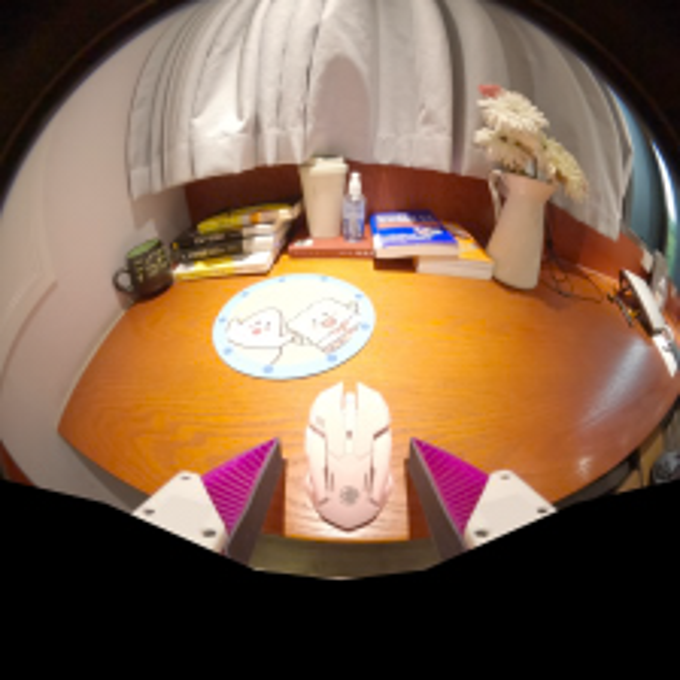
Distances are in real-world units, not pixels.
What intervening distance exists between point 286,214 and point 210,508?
0.469 meters

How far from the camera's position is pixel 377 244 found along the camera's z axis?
42.6 cm

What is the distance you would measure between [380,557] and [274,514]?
93.1cm

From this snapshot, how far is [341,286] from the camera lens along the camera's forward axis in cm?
40.0

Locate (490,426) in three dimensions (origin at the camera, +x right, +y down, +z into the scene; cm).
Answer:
(14.7, 8.5, 22.0)

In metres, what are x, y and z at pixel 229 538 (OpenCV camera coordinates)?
(-0.038, 0.068, 0.064)

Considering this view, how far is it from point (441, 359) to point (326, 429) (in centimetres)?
16.7

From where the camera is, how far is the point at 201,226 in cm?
45.5

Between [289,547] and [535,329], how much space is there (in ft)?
3.524

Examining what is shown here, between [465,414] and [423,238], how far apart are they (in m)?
0.315

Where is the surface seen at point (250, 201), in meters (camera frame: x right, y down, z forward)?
(-0.218, -0.332, 0.555)

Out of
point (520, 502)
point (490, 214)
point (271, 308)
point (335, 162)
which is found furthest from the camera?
point (490, 214)

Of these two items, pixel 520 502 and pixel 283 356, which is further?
pixel 283 356

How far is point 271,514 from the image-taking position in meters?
0.169

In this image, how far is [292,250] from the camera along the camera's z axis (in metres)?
0.476

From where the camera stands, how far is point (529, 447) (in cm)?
19.5

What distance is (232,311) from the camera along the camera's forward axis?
364mm

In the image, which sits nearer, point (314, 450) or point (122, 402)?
point (314, 450)

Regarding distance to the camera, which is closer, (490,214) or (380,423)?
(380,423)

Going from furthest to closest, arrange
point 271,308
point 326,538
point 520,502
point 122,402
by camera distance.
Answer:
point 271,308 → point 122,402 → point 326,538 → point 520,502

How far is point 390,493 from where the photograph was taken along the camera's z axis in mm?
179

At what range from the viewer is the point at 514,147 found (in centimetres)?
25.3

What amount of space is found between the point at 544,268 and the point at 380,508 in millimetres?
661
